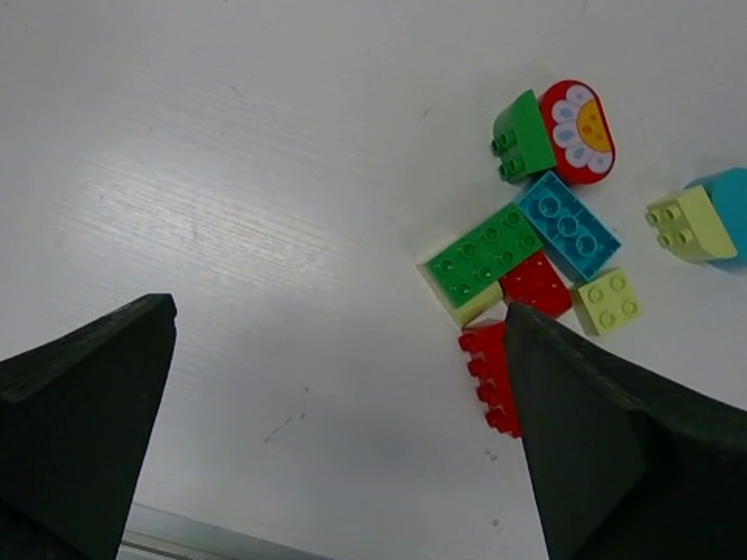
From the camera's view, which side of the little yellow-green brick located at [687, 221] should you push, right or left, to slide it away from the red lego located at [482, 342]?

left

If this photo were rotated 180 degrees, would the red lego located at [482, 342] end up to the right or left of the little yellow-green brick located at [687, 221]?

right

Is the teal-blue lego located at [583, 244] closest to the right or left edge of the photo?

right

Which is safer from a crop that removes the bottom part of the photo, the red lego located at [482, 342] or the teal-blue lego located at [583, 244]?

the teal-blue lego

